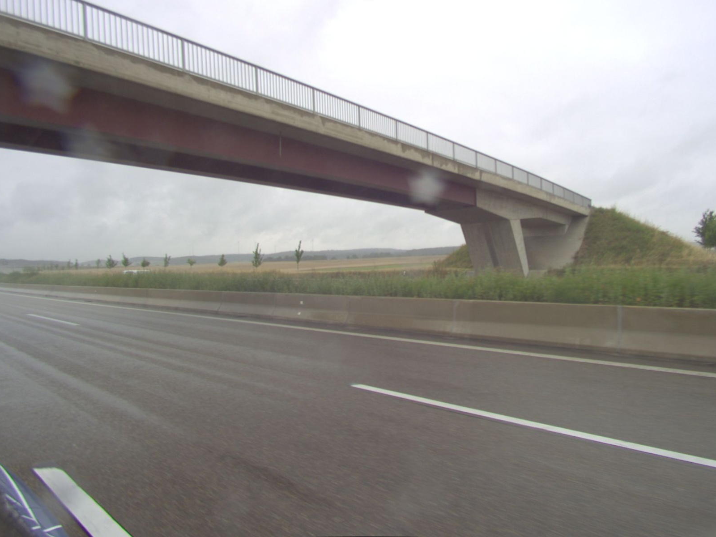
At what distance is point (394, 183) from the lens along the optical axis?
72.4 feet

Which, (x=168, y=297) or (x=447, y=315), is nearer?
(x=447, y=315)

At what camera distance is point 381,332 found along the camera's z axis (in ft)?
38.7

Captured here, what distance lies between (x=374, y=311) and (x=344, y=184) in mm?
12837

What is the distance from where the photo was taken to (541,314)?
910 centimetres

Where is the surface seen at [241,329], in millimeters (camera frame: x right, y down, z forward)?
(-3166, 1621, 12312)

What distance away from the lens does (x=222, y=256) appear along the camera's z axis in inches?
2794

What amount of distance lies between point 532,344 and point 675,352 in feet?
7.91

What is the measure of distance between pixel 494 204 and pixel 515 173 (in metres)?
2.42

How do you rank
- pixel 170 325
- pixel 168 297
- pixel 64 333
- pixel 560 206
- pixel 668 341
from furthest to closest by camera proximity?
pixel 560 206 > pixel 168 297 > pixel 170 325 > pixel 64 333 > pixel 668 341

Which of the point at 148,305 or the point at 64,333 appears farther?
the point at 148,305

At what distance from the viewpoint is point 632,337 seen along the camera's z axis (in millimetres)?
7922

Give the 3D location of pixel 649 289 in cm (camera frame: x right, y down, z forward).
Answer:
(543, 38, 817)

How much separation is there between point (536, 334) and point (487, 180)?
18.8 m

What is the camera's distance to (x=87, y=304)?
2507 centimetres

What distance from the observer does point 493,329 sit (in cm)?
971

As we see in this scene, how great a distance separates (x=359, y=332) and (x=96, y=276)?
27049 millimetres

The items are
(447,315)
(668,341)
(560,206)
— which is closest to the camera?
(668,341)

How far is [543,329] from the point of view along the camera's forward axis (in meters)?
8.99

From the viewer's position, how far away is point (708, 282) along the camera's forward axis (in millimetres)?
7644

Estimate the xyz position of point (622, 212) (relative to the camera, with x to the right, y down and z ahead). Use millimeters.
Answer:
(24240, -4974, 40151)

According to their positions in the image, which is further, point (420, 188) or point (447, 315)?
point (420, 188)

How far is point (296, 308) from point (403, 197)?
14980 mm
